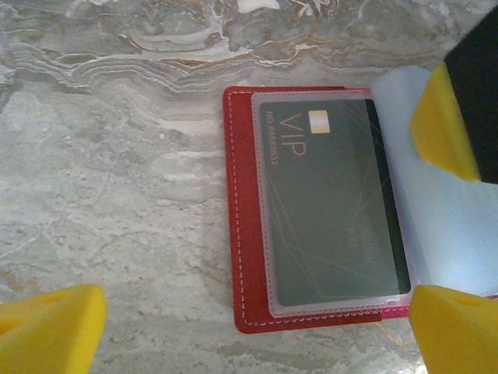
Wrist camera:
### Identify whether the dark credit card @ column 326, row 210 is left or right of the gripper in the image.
Right.

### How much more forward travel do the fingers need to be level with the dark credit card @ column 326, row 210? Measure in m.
0.04 metres.

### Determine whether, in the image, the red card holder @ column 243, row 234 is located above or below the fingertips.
Above.

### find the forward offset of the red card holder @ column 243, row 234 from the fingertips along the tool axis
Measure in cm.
4 centimetres.

